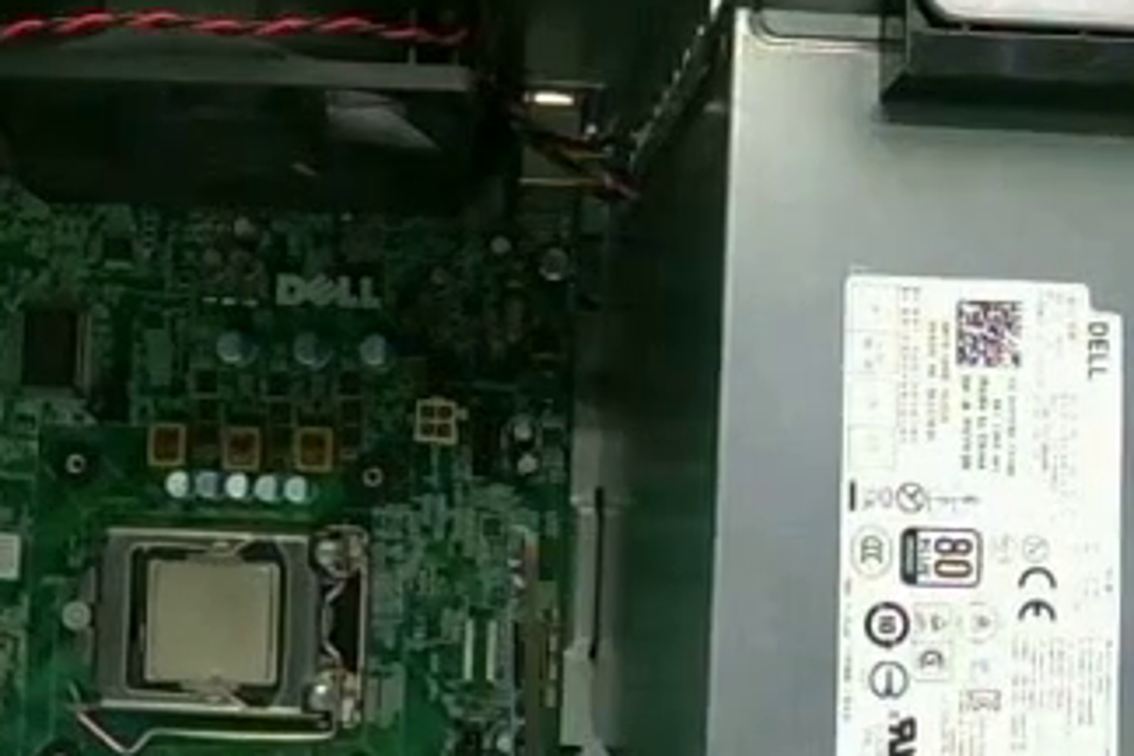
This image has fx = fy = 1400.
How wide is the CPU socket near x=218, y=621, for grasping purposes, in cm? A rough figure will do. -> 4 cm.
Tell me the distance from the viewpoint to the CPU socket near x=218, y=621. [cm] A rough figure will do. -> 34 cm.
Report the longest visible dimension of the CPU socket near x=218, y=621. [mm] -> 65 mm.
